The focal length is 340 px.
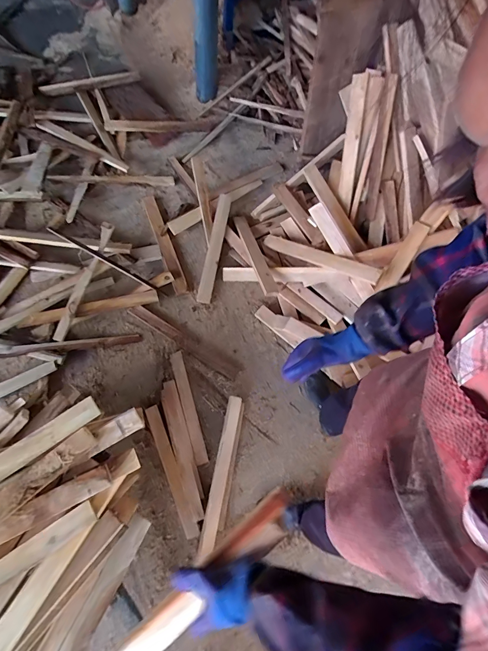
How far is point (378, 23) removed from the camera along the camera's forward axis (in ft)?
3.996

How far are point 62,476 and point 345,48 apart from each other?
1.630 meters

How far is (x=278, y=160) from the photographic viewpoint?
68.58 inches

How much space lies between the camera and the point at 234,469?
1161 mm

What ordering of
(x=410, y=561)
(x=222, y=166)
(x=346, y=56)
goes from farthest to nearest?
1. (x=222, y=166)
2. (x=346, y=56)
3. (x=410, y=561)

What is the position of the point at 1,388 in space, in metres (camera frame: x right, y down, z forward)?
(-0.835, 0.216, 1.172)

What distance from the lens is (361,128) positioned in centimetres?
133.2

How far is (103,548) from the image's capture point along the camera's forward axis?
84.7cm

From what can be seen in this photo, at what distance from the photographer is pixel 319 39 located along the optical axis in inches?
45.43

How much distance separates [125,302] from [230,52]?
1.577 m

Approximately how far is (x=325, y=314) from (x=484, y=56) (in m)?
0.967

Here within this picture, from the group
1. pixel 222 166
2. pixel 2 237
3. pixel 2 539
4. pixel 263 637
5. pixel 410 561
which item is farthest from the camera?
pixel 222 166

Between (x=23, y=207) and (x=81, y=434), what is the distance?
1191mm

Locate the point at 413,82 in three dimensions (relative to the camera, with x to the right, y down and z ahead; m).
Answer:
(0.613, -0.882, 1.233)

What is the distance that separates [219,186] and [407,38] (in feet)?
2.875

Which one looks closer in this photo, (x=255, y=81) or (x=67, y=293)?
(x=67, y=293)

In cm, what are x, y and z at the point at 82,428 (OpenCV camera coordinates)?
(-40.3, 25.9, 85.1)

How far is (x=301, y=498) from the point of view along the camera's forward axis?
113.1cm

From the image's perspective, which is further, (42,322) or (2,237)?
(2,237)

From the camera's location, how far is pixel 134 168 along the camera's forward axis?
1584 mm

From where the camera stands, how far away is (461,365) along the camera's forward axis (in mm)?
232

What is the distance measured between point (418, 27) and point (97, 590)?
6.400 ft

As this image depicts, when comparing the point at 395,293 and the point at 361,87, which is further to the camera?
the point at 361,87
